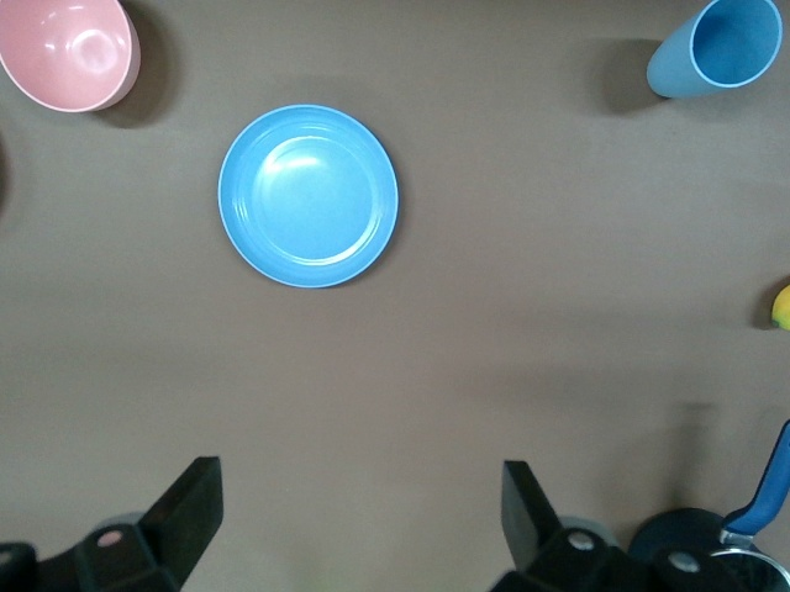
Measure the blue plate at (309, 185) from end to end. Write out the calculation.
Real size ≈ 19.9 cm
Opposite edges: (307, 105), (307, 286)
Apparent size = 286 - 105 = 181 px
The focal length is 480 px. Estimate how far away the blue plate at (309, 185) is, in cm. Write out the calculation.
Distance = focal length * real size / apparent size = 480 * 19.9 / 181 = 52.8 cm
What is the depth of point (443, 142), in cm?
53.5
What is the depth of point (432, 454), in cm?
61.2
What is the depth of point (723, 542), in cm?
55.3
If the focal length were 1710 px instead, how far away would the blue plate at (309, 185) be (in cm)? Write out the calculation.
Distance = focal length * real size / apparent size = 1710 * 19.9 / 181 = 188.0 cm
